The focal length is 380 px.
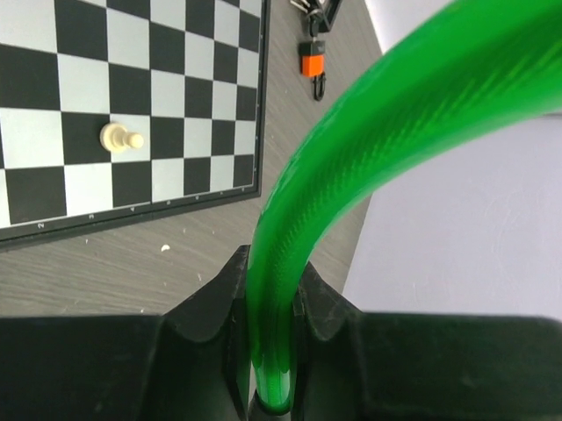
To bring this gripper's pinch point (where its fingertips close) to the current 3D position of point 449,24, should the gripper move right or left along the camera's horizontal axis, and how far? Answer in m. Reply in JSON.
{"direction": "right", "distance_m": 0.029}

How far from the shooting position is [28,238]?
240 mm

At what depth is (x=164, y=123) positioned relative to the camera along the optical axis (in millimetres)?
315

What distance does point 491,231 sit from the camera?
75.1cm

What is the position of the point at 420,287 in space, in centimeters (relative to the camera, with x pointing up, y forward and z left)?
(-15.6, 77.0, -28.1)

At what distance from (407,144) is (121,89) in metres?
0.268

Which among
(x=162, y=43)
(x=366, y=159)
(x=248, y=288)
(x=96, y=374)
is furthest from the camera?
(x=162, y=43)

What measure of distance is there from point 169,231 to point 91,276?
0.085 metres

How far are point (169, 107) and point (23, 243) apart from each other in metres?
0.150

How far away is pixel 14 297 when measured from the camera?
0.258 m

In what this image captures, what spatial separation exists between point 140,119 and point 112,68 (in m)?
0.042

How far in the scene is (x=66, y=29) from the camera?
0.236 meters

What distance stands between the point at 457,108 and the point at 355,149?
0.66 inches

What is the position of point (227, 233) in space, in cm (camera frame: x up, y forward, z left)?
(-2.7, 44.4, 6.2)

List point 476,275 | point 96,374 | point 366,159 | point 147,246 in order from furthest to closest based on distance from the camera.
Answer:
point 476,275 > point 147,246 > point 366,159 > point 96,374

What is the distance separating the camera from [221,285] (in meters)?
0.101

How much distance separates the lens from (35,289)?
26.9cm

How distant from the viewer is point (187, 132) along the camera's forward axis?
1.108ft

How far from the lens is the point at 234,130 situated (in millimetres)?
391

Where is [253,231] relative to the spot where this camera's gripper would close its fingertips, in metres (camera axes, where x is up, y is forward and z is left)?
(-0.008, 0.336, 0.030)

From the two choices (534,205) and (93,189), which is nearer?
(93,189)

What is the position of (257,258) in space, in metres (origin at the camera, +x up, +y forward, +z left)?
(-0.011, 0.089, 0.005)

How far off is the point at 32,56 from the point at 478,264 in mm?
768

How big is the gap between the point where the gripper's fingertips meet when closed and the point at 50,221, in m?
0.180

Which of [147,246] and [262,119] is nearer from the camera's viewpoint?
[147,246]

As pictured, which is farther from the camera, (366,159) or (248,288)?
(248,288)

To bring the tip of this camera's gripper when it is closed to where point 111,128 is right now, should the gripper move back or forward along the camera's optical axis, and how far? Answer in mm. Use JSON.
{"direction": "forward", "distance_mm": 119}
